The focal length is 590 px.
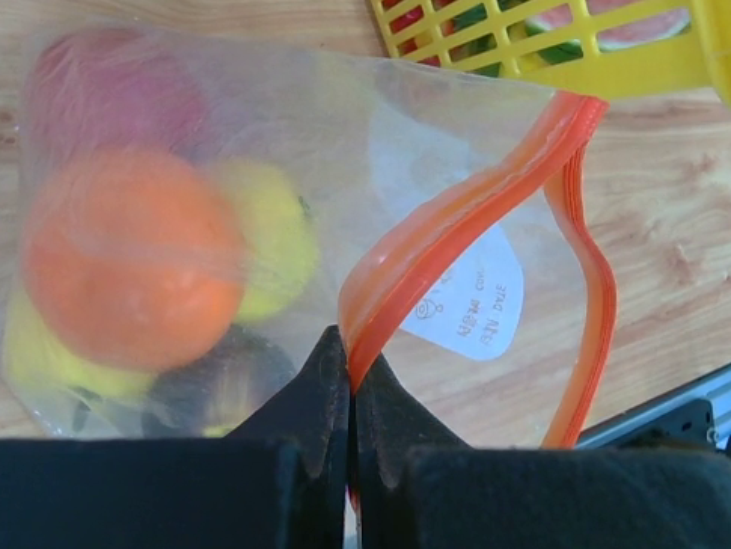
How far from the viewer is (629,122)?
20.43 inches

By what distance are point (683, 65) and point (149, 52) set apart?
0.844 feet

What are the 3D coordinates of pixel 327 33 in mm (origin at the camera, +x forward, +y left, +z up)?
(369, 24, 151)

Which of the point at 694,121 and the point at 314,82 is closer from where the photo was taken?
the point at 314,82

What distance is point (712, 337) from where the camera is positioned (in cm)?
59.1

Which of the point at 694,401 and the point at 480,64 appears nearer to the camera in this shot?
the point at 480,64

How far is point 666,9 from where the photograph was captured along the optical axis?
0.207 m

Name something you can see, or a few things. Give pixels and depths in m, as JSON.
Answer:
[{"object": "red fruit", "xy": [104, 91], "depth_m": 0.299}]

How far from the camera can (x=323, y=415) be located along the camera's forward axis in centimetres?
9.2

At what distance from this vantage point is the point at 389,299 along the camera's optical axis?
0.394 feet

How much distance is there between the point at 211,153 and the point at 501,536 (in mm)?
322

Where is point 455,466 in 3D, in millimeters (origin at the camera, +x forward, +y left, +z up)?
(34, -5, -11)

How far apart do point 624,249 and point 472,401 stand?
0.207 meters

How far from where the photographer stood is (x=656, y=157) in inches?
21.25

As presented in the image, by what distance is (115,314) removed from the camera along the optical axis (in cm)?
24.0

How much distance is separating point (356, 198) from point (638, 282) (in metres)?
0.299

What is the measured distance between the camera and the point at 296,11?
358mm
